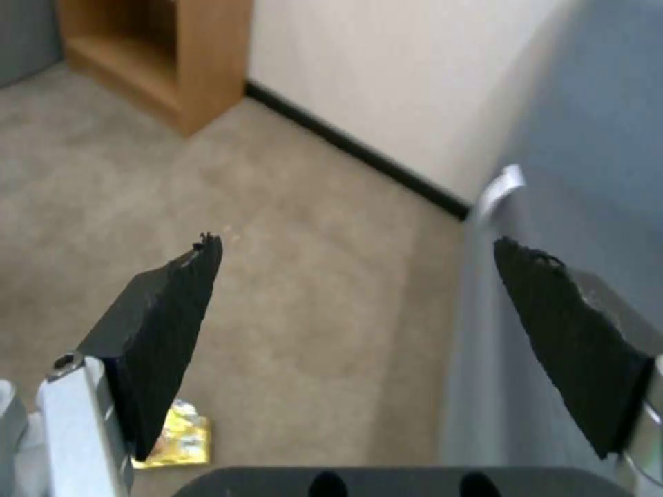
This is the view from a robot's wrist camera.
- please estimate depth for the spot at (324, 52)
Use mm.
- approx. 1042 mm
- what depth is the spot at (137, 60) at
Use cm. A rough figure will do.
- approx. 98 cm
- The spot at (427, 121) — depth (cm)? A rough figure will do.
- approx. 102 cm
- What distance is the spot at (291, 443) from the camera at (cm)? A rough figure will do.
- approx. 56 cm
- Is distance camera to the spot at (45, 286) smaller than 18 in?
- no
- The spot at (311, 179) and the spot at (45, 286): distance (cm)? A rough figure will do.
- approx. 65 cm
